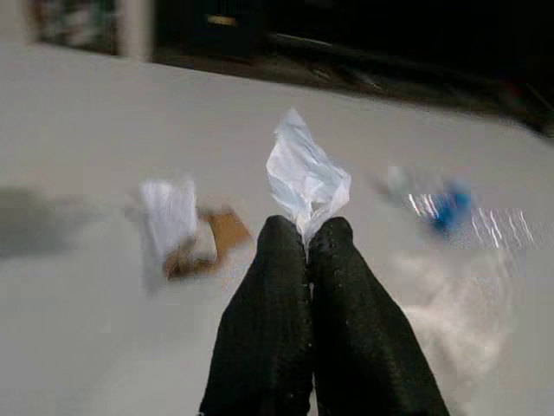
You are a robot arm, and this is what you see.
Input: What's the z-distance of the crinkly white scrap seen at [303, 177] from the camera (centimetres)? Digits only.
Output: 11.0
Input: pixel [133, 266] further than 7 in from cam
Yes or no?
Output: Yes
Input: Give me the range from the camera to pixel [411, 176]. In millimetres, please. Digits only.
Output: 464
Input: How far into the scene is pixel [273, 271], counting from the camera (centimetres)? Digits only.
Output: 6.7
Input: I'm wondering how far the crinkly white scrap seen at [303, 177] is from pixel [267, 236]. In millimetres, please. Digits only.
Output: 34
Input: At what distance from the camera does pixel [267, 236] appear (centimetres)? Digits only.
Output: 8.2
